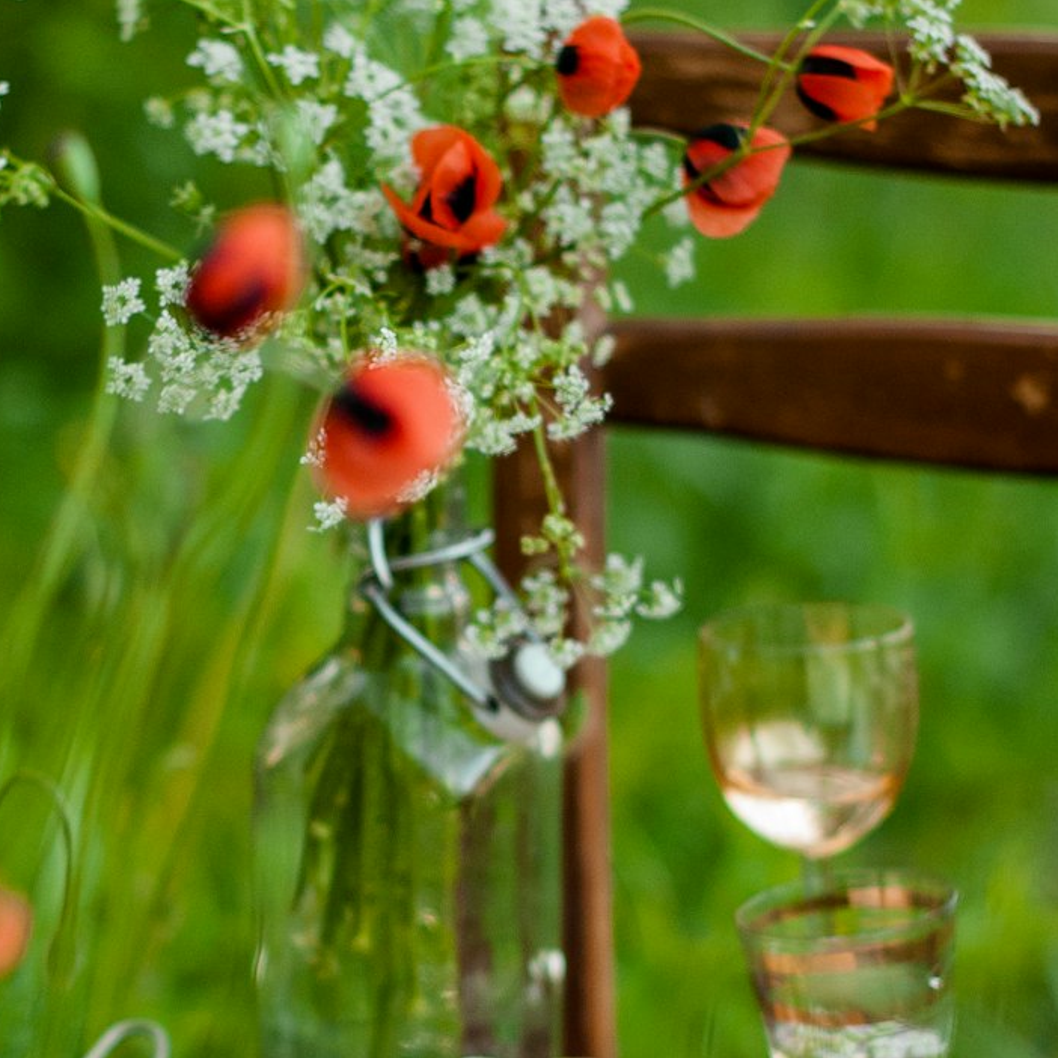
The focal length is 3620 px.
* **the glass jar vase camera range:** 120.2 centimeters
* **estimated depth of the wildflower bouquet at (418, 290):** 116.1 centimeters
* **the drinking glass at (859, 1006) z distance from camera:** 113.6 centimeters
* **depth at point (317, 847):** 121.2 centimeters
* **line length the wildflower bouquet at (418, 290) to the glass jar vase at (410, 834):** 17.9 centimeters
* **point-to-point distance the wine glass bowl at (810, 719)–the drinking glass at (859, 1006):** 12.9 centimeters
